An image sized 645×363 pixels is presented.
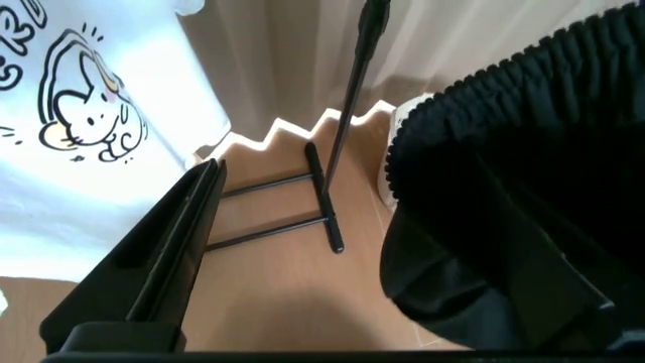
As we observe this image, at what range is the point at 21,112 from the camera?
0.327 meters

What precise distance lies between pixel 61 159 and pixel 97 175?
67mm

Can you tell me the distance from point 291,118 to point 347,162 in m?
0.264

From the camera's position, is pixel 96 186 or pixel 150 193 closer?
pixel 96 186

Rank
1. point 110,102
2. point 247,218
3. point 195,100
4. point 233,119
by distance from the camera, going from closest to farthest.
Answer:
point 110,102
point 195,100
point 233,119
point 247,218

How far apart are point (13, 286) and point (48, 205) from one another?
954 mm

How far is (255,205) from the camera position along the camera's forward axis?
1.152 m

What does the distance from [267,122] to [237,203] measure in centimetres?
30.3

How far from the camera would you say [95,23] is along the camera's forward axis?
0.406 m

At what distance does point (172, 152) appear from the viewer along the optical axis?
0.650 metres

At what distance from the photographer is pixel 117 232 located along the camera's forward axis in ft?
1.854

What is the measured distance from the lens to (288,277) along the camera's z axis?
107.8 cm

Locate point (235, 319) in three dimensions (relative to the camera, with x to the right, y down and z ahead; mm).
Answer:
(-273, 439, 1026)

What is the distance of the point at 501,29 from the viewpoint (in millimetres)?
984

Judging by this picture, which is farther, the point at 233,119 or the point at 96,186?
the point at 233,119

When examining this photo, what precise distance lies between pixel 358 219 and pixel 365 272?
18.5cm

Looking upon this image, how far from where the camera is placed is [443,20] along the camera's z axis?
0.880m

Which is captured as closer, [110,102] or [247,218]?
[110,102]

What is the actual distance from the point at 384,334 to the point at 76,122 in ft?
3.215

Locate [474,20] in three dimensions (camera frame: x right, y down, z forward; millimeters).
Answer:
(422, -442, 907)

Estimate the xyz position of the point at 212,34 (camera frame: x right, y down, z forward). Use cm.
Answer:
(-21.2, -27.9, 62.9)

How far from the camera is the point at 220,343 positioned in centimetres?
99.9

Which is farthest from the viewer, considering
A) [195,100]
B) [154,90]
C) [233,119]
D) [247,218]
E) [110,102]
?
[247,218]
